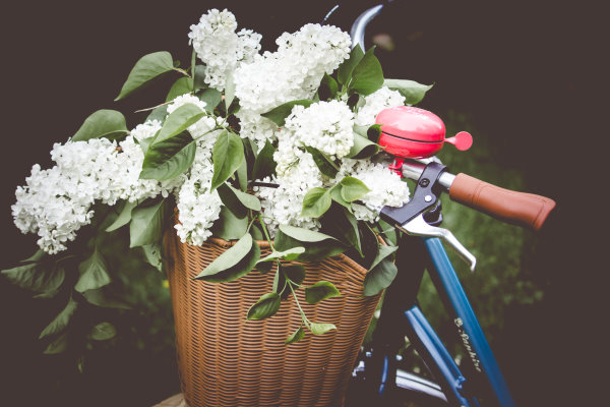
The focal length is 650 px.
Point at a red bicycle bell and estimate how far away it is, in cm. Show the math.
Position in the image: (416, 132)
Edge pixels: (375, 122), (472, 143)
Apparent size = √((472 - 375)² + (143 - 122)²) = 99 px
True size ≈ 8.7 cm
Distance from the camera = focal length · true size / apparent size = 650 · 8.7 / 99 = 57.1 cm
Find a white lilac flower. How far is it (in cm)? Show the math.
Position in the image: (83, 186)
Edge pixels: (14, 221), (157, 125)
Apparent size = √((157 - 14)² + (221 - 125)²) = 172 px
True size ≈ 15.7 cm
Distance from the camera = focal length · true size / apparent size = 650 · 15.7 / 172 = 59.3 cm
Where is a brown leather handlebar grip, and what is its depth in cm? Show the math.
Position in the image: (501, 201)
Edge pixels: (451, 186), (547, 216)
Apparent size = √((547 - 451)² + (216 - 186)²) = 101 px
True size ≈ 8.4 cm
Distance from the camera = focal length · true size / apparent size = 650 · 8.4 / 101 = 54.1 cm
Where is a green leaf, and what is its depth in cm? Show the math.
Position in the image: (309, 246)
Edge pixels: (275, 238), (344, 250)
Apparent size = √((344 - 275)² + (250 - 238)²) = 70 px
True size ≈ 6.1 cm
Distance from the camera = focal length · true size / apparent size = 650 · 6.1 / 70 = 56.6 cm
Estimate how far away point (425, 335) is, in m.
0.69
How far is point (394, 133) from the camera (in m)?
0.57
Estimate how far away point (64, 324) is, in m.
0.69
